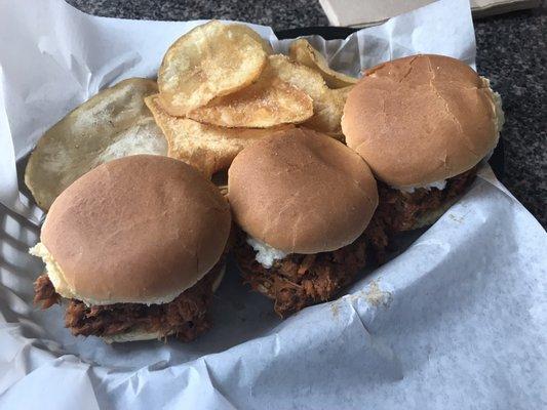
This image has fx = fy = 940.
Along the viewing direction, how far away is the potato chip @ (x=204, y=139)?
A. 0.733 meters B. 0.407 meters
B

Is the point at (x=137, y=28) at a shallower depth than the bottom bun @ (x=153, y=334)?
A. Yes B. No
B

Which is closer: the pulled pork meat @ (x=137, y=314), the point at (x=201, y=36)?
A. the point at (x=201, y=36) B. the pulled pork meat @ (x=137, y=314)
B

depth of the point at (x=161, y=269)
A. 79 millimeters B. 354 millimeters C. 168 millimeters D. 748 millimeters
B

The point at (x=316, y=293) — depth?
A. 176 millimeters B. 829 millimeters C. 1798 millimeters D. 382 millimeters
D

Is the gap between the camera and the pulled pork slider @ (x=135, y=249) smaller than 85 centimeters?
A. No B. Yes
B

